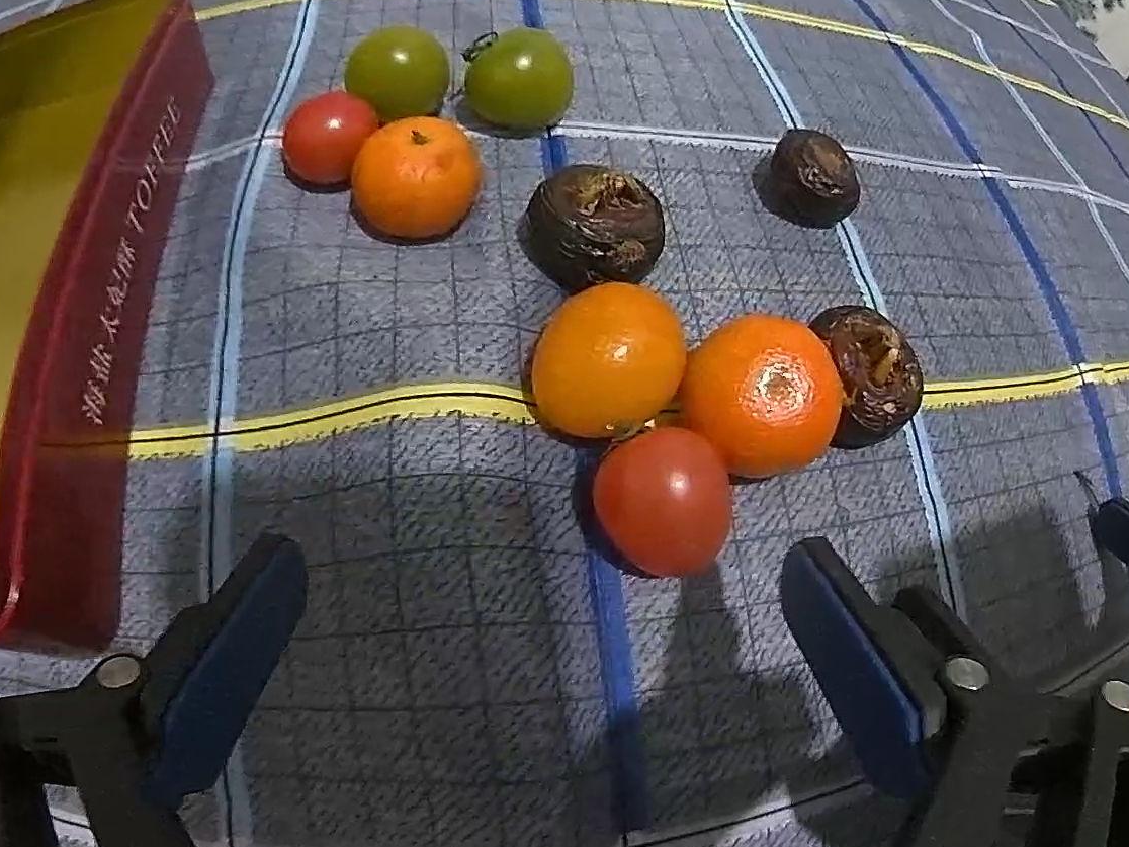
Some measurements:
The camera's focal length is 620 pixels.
Printed on a clear overhead transparency and flipped over, which side of the dark brown fruit at pixel (873, 358) would the small red tomato at pixel (660, 491) show up on, left or right? -> right
If the dark brown fruit at pixel (873, 358) and the small red tomato at pixel (660, 491) got mixed up and traded places, where would the dark brown fruit at pixel (873, 358) sit relative to the small red tomato at pixel (660, 491) afterward, right or left? -> left
